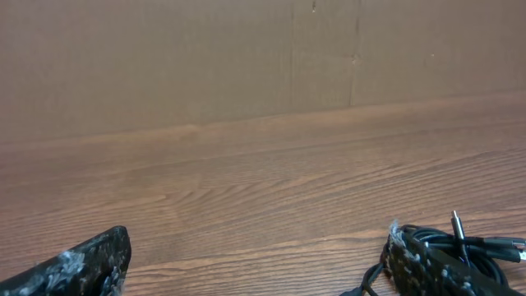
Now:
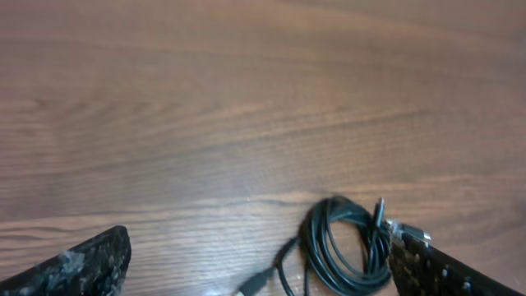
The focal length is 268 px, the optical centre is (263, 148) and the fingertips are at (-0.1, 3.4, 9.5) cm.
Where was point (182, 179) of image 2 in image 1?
[265, 229]
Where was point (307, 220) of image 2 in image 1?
[386, 250]
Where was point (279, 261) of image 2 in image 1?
[366, 282]
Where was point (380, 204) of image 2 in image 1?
[455, 218]
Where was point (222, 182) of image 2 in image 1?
[299, 228]
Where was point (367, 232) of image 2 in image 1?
[456, 250]
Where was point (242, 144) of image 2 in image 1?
[311, 200]
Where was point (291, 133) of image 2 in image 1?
[352, 188]
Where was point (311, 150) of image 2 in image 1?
[375, 198]
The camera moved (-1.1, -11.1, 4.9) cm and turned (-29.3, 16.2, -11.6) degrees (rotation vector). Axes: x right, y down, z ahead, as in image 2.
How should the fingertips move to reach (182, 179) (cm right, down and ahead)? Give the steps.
Match in image 1: (265, 229)
Lens distortion: small
Without the rotation = (265, 229) rotated by (29.3, -16.2, 11.6) degrees = (184, 80)
Parallax in y = 80 - 179 = -99 px
Pixels from centre = 80 - 148 = -68 px
Depth = (focal length * move down - pixels from centre * move ahead) / parallax = (268 * (-11.1) - (-68) * 4.9) / (-99) = (-2974.8 - (-333.2)) / (-99) = -2641.6 / (-99) = 26.7 cm
Right of the camera = (x - centre x) * depth / focal length = (182 - 263) * 26.7 / 268 = -8.1 cm
Down from the camera = (y - centre y) * depth / focal length = (179 - 148) * 26.7 / 268 = 3.1 cm
Offset = (right, down, depth) - fingertips = (-8.1, 3.1, 26.7) - (-0.1, 3.4, 9.5) = (-8.0, -0.3, 17.2) cm
Between the fingers? no
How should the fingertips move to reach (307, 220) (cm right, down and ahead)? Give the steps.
Match in image 1: (386, 250)
Lens distortion: small
Without the rotation = (386, 250) rotated by (29.3, -16.2, 11.6) degrees = (291, 118)
Parallax in y = 118 - 220 = -102 px
Pixels from centre = 118 - 148 = -30 px
Depth = (focal length * move down - pixels from centre * move ahead) / parallax = (268 * (-11.1) - (-30) * 4.9) / (-102) = (-2974.8 - (-147)) / (-102) = -2827.8 / (-102) = 27.7 cm
Right of the camera = (x - centre x) * depth / focal length = (307 - 263) * 27.7 / 268 = 4.5 cm
Down from the camera = (y - centre y) * depth / focal length = (220 - 148) * 27.7 / 268 = 7.4 cm
Offset = (right, down, depth) - fingertips = (4.5, 7.4, 27.7) - (-0.1, 3.4, 9.5) = (4.6, 4.0, 18.2) cm
Between the fingers? no
